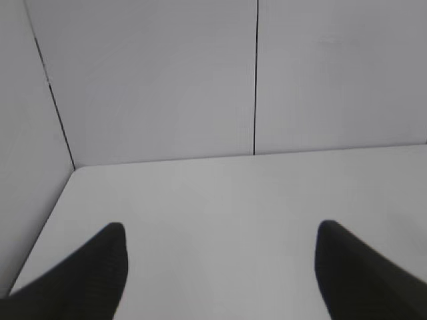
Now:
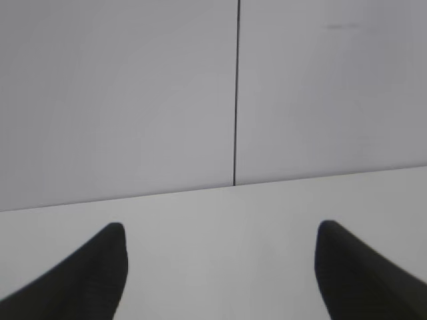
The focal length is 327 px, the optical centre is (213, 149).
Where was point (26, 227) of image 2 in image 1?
[125, 177]
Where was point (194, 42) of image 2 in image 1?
[232, 59]
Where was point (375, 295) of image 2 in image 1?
on the gripper
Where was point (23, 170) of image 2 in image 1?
[120, 141]
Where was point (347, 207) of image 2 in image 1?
[335, 172]
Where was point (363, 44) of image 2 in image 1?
[352, 58]
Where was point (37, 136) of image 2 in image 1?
[131, 120]
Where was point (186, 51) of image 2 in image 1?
[227, 65]
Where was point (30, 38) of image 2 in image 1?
[130, 60]
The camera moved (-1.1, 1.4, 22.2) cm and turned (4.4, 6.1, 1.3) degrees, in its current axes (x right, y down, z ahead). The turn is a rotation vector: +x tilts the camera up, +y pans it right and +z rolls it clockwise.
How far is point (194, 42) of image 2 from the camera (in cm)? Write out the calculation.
Same point in image 1: (232, 59)
Lens distortion: small
Without the rotation = (232, 59) rotated by (-4.4, -6.1, -1.3) degrees = (195, 86)
Disparity in y = 86 − 42 = 44 px
Pixels from centre = 86 − 149 = -63 px
Depth = (focal length × move down − pixels from centre × move ahead) / disparity = (327 × 1.4 − (-63) × 22.2) / 44 = (457.8 − (-1398.6)) / 44 = 1856.4 / 44 = 42.2 cm
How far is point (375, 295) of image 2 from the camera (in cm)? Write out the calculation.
Same point in image 1: it moves with the camera, so can't triangulate
Depth by eye ≈ 7.9 cm
